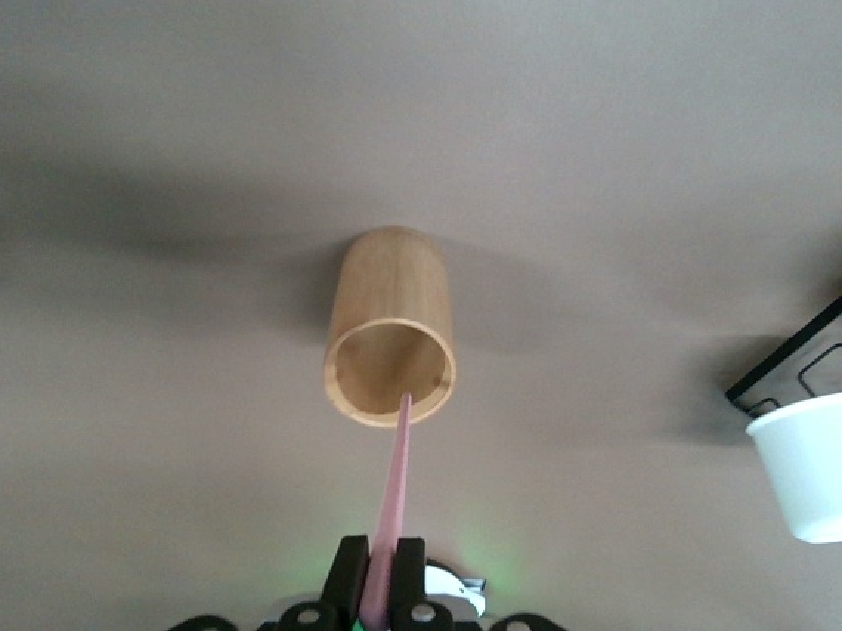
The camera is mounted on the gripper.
Input: Give your best guess for how wide the brown cylindrical holder is. No need to be exact.
Output: 72 mm.
Input: Tell me how far into the scene the brown cylindrical holder sits, measured from the camera. No need to be exact.
Output: 410 mm.
